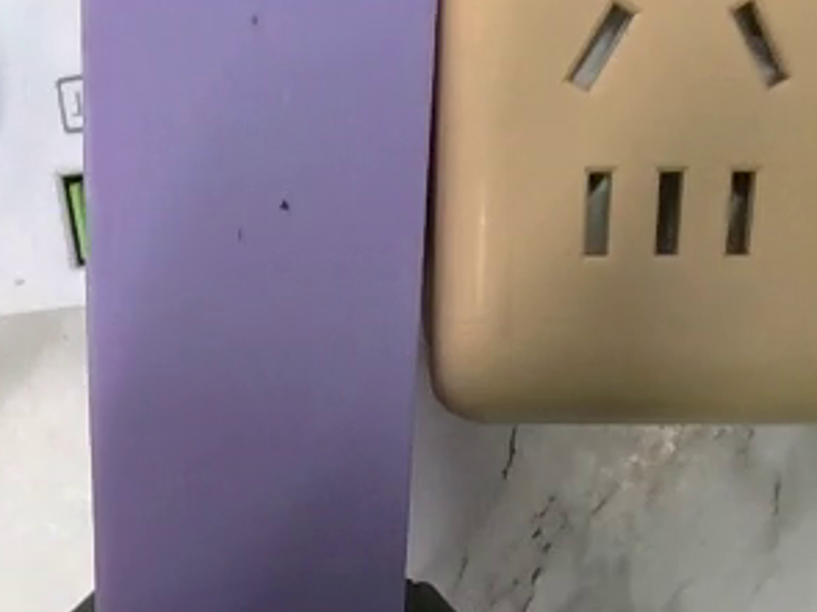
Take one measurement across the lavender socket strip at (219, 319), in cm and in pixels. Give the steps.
Real size ≈ 3.2 cm
Edge pixels: (90, 319), (416, 319)
Size in pixels = 416 - 90 = 326 px
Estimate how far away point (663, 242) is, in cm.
10.1
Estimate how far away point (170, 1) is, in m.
0.098
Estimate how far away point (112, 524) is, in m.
0.111
